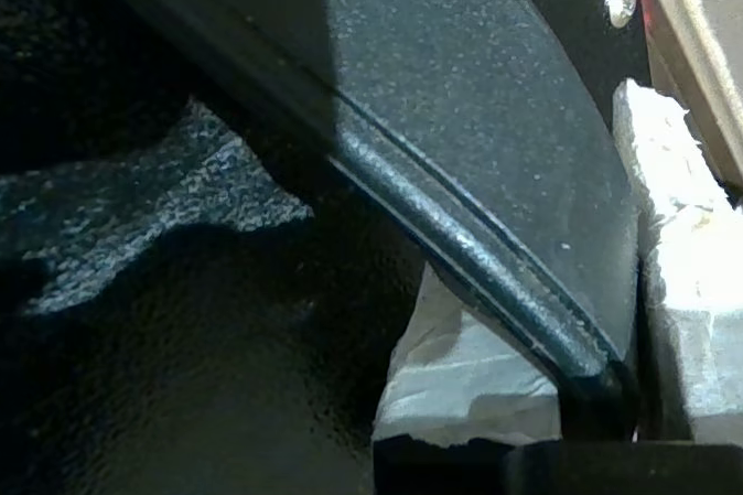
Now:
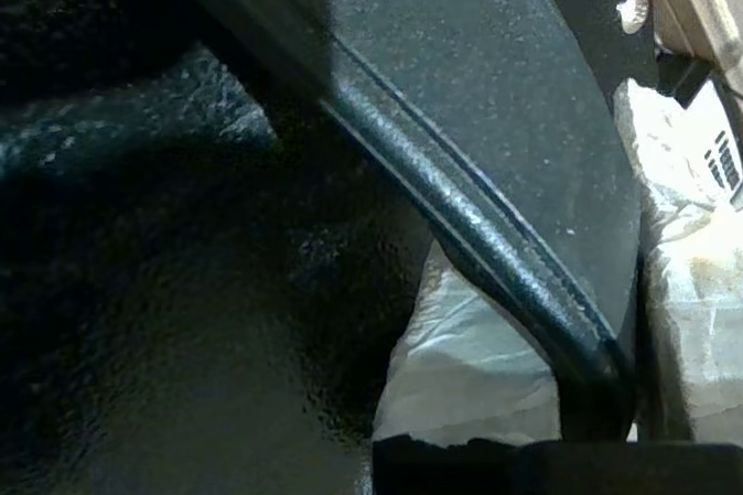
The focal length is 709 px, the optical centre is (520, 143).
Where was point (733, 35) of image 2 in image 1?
out of view
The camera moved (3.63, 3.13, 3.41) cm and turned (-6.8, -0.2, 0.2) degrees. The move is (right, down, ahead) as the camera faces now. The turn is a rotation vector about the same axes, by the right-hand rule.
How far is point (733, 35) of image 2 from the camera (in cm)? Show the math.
Match in image 1: out of view, so can't triangulate
Depth by eye ≈ 53.2 cm
